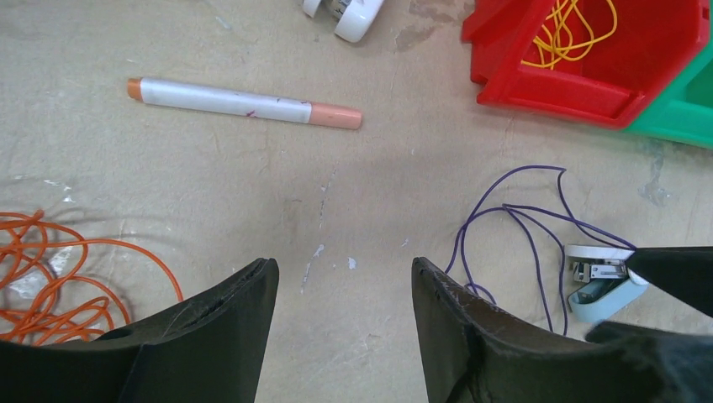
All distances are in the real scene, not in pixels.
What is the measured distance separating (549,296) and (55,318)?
0.985 ft

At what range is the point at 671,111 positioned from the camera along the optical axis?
0.248 m

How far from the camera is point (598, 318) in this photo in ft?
0.826

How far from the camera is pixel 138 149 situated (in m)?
0.186

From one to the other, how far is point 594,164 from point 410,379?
8.51 inches

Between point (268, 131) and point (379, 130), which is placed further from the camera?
point (379, 130)

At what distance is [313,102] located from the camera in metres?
0.216

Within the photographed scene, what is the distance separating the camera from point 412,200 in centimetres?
23.4

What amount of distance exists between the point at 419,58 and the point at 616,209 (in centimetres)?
20.2

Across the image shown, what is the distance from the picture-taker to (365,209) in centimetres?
22.4

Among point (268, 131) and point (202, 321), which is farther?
point (268, 131)

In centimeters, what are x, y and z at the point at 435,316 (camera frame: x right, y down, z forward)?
(2.1, 3.2, 10.4)

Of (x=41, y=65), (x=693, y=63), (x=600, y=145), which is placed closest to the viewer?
(x=41, y=65)

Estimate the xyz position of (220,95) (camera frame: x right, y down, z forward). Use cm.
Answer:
(-7.5, -5.8, 19.1)

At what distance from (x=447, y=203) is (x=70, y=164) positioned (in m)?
0.213

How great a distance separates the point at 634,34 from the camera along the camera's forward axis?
242 mm

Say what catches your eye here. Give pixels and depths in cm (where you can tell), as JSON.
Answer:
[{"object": "pale blue stapler", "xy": [601, 282], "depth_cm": 26.7}, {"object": "purple cable", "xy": [521, 227]}]

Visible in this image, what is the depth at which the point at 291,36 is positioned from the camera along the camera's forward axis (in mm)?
214
